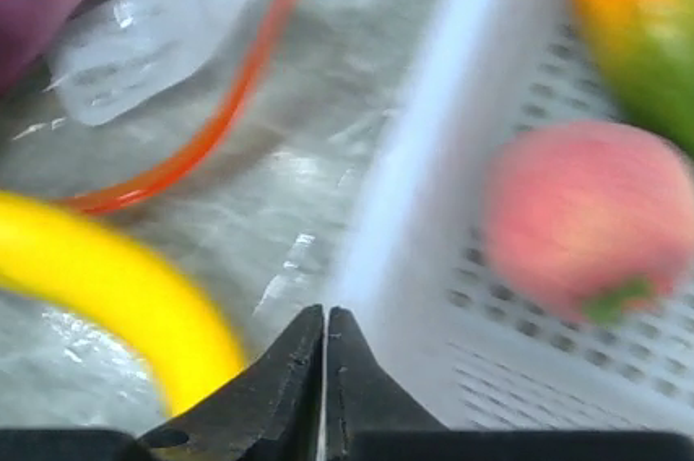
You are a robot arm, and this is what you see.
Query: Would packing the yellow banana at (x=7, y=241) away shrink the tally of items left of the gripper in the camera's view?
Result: yes
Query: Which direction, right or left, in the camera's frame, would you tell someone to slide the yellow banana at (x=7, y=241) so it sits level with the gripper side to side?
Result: right
